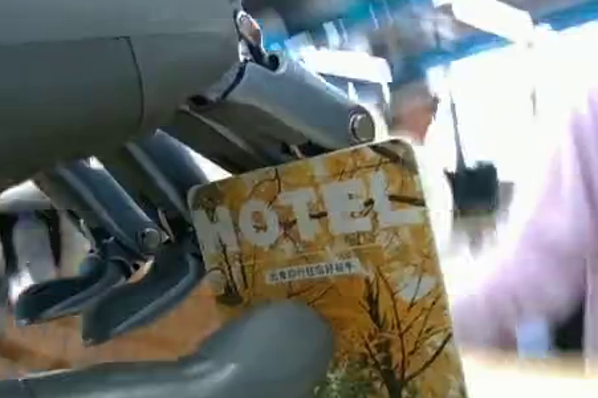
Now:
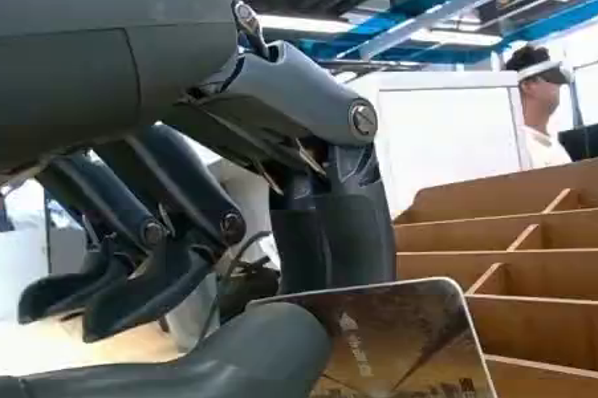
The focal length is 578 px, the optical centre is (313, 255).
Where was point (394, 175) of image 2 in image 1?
hidden
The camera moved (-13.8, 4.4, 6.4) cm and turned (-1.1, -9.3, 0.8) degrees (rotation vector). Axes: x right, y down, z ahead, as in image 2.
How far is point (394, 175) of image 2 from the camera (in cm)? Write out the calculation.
Same point in image 1: hidden, so can't triangulate
Estimated depth ≈ 57.0 cm
